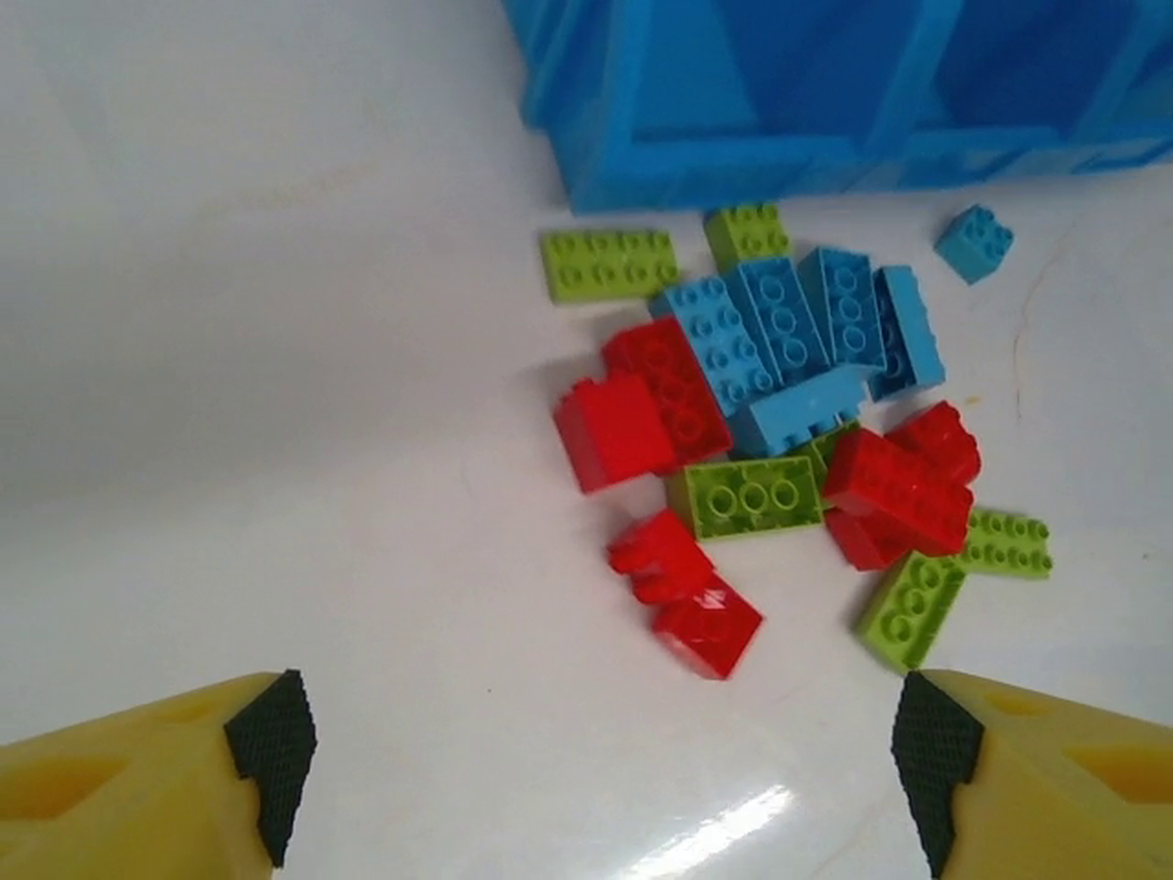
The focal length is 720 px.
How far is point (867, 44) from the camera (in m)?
0.328
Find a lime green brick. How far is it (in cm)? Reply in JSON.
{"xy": [592, 264], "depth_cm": 32.6}
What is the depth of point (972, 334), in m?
0.413
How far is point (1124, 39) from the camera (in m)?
0.369
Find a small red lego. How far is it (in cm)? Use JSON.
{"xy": [609, 422], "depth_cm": 28.5}
